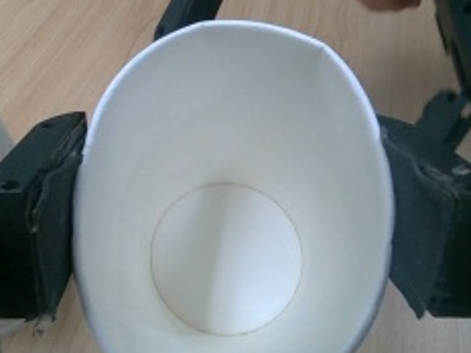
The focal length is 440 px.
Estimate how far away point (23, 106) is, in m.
0.280
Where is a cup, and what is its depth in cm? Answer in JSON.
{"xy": [232, 232], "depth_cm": 13.6}
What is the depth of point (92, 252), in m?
0.091
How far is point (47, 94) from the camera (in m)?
0.287
